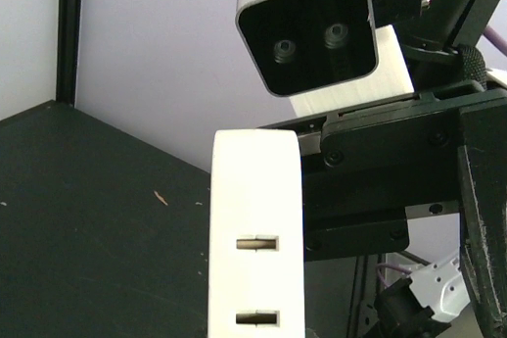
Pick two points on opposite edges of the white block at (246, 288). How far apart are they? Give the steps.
Physical size ≈ 1.9 cm
Endpoints: (208, 288), (303, 288)
Apparent size = 303 - 208 = 95 px
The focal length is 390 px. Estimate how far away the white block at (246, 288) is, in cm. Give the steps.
Distance = focal length × physical size / apparent size = 390 × 1.9 / 95 = 7.8 cm
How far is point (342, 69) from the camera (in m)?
0.143
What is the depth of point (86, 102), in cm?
85.7
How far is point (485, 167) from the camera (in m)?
0.120
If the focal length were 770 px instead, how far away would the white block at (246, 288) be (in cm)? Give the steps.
Distance = focal length × physical size / apparent size = 770 × 1.9 / 95 = 15.4 cm
